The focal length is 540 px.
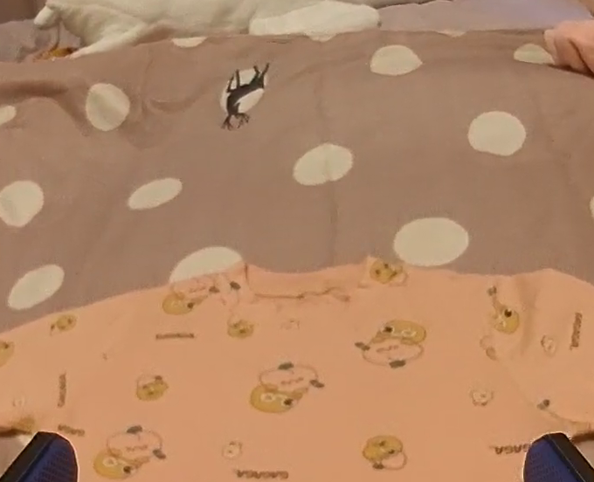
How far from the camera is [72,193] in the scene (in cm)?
65.9

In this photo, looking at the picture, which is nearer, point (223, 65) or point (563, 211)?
point (563, 211)

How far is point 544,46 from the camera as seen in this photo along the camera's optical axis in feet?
2.20

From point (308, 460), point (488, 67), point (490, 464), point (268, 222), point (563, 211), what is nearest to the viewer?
point (490, 464)

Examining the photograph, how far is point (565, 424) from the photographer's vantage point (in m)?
0.28

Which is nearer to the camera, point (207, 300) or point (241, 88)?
point (207, 300)

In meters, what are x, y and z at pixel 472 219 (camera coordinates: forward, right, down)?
(0.479, 0.161, -0.021)

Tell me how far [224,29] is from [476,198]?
1.694 feet

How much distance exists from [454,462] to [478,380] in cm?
6.5

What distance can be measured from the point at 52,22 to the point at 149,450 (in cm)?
78.0

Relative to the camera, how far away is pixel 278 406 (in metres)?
0.34

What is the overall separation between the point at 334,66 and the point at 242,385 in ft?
1.52

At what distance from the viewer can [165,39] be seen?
0.80 m

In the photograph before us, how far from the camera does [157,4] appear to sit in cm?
78.1

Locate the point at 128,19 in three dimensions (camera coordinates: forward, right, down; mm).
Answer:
(784, -267, -358)

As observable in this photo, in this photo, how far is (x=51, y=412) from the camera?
0.36m

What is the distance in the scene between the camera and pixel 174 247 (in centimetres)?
53.1

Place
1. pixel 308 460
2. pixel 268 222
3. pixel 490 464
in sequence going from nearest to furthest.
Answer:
pixel 490 464 → pixel 308 460 → pixel 268 222

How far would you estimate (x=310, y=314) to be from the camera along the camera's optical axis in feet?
1.35

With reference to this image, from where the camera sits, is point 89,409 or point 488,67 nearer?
point 89,409

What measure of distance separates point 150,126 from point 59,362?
0.39 metres

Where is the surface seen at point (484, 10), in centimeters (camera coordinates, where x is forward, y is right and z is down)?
(88.2, 33.8, -42.6)

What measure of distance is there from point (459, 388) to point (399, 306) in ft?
0.28
